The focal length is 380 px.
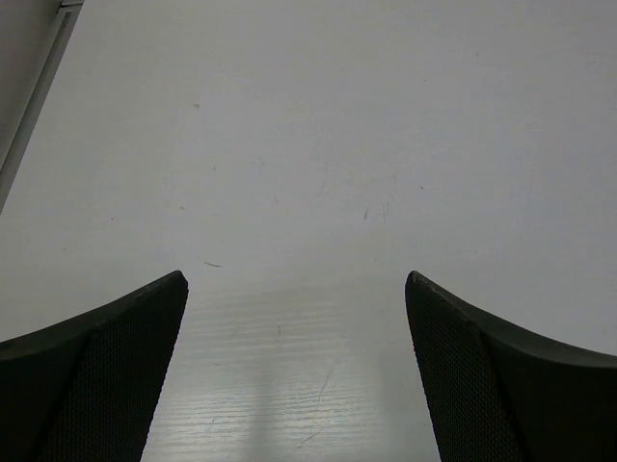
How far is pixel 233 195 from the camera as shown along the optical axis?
286 mm

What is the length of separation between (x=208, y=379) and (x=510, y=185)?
247 millimetres

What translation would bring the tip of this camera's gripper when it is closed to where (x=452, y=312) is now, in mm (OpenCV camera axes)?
(44, 4, -50)

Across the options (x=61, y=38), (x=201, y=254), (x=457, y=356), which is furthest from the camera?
(x=61, y=38)

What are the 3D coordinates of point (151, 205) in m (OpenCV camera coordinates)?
(-0.119, -0.022, 0.287)

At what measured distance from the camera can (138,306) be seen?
0.352 feet

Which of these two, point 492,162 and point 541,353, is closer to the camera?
point 541,353

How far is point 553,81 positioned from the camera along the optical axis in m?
0.330

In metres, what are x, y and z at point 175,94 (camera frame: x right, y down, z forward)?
(-0.123, -0.130, 0.348)

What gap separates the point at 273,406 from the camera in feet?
0.694

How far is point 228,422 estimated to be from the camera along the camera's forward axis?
0.209 meters

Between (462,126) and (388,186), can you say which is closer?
(388,186)

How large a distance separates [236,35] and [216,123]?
12.8 centimetres

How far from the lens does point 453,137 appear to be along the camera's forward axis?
304 mm

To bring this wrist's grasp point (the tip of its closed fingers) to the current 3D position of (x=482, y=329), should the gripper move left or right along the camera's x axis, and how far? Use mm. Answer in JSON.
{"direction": "right", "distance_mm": 46}

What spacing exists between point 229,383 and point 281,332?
0.042m

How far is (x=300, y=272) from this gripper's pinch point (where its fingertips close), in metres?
0.103

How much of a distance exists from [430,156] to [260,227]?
14.3cm

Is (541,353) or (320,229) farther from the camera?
(320,229)

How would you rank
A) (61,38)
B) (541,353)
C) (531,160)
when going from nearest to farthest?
(541,353) < (531,160) < (61,38)

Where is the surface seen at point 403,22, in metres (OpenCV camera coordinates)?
(0.098, -0.218, 0.386)

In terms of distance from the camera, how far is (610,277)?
237 mm

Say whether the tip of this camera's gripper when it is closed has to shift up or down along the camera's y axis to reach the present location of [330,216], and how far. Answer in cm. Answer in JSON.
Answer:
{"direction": "up", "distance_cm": 3.0}

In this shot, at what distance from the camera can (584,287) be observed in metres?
0.236

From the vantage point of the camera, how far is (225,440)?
8.05 inches

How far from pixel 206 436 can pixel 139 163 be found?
0.215 meters
